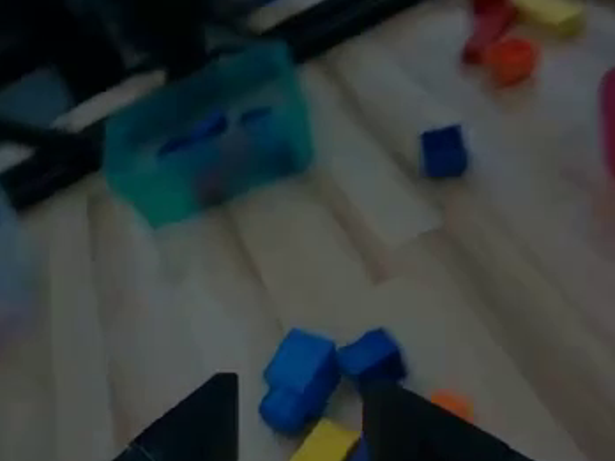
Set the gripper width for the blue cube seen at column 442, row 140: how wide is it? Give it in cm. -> 3.0 centimetres.
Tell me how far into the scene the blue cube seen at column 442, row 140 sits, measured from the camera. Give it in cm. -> 42.8 centimetres.
